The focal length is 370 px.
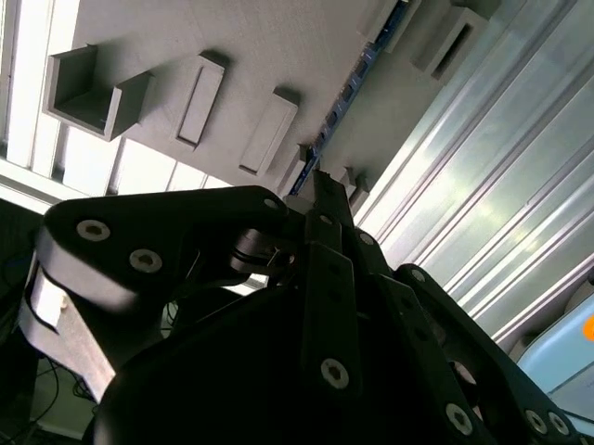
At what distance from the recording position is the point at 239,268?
0.354 ft

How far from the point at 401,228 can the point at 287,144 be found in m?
0.110

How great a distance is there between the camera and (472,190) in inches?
10.27

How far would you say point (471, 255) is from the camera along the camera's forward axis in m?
0.290

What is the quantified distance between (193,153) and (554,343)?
31.9cm

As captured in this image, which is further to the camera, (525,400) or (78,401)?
(78,401)

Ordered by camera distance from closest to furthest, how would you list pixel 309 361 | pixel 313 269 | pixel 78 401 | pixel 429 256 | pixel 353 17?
pixel 309 361, pixel 313 269, pixel 353 17, pixel 429 256, pixel 78 401

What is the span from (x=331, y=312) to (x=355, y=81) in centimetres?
16.1

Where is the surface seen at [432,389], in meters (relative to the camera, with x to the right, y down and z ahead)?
(0.026, 0.032, 0.068)

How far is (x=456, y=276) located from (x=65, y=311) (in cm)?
29.3

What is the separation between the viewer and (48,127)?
250mm

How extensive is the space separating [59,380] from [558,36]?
6.537ft

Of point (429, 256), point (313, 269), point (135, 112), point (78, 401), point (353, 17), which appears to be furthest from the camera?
point (78, 401)

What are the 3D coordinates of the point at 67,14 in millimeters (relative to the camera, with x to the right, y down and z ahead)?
(-133, -120, 212)

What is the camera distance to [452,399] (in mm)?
69

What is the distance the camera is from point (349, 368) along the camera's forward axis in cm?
6.7

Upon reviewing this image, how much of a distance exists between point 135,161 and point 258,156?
94 millimetres

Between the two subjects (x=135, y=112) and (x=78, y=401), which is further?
(x=78, y=401)

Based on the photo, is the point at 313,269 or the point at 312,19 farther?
the point at 312,19

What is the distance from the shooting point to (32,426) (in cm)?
179.9

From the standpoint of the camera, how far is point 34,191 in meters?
0.279

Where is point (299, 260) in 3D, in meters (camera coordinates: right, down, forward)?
(0.001, 0.011, 0.101)

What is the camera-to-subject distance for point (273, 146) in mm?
233
